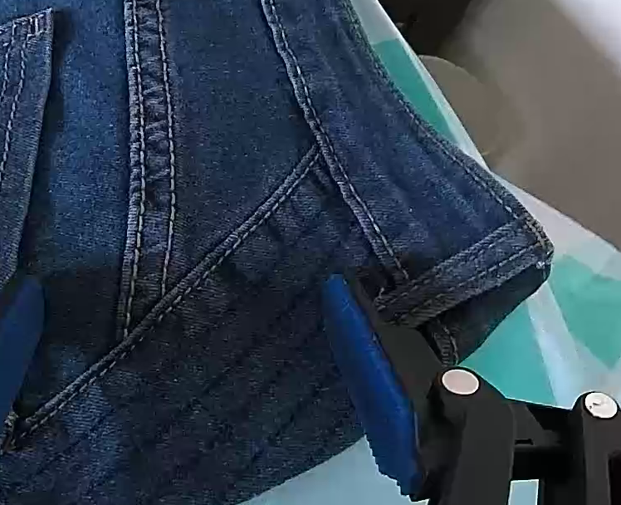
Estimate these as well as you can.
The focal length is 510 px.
Looking through the camera, pixel x=256, y=287 is about 4.8 in away.
Between pixel x=456, y=423 and pixel x=459, y=297, the lens is nearest to pixel x=456, y=423.
The distance separating pixel x=176, y=285 and pixel x=459, y=297 is roughly 2.7 in.
Of pixel x=453, y=426 and pixel x=36, y=31, the camera is farther from pixel x=36, y=31.
